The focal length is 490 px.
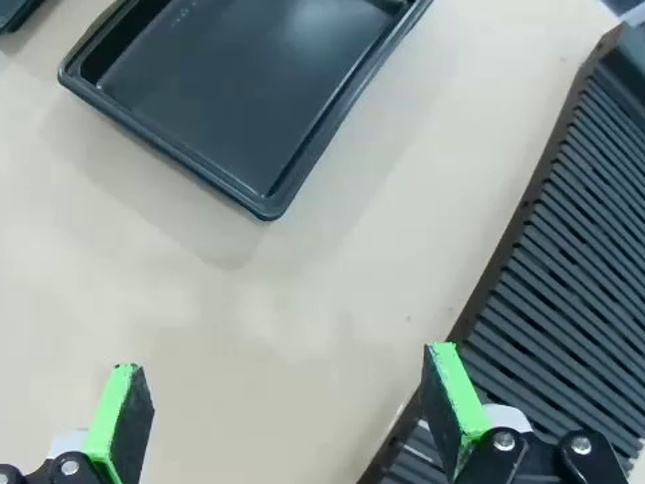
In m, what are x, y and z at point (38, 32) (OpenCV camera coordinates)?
(-0.170, -0.126, 0.238)

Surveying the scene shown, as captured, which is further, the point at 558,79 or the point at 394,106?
the point at 558,79

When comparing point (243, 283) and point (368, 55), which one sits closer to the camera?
point (243, 283)

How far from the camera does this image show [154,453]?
0.750 feet

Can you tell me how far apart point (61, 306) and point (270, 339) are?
112mm

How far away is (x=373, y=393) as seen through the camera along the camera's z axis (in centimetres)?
25.7

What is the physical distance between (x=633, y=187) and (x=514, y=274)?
12.5 cm

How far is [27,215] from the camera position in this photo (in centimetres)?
22.8

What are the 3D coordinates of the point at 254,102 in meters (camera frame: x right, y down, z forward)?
(-0.037, -0.077, 0.259)

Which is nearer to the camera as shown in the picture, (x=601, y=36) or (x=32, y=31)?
(x=32, y=31)

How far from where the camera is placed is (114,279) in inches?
9.26

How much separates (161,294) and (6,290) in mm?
88

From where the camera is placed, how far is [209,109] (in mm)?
253

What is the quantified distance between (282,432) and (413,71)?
0.22 meters

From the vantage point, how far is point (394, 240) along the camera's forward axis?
27.0 cm

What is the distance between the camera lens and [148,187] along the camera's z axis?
24.4 centimetres

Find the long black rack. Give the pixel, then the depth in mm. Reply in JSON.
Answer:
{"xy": [630, 254], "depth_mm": 283}

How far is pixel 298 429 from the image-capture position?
246 millimetres
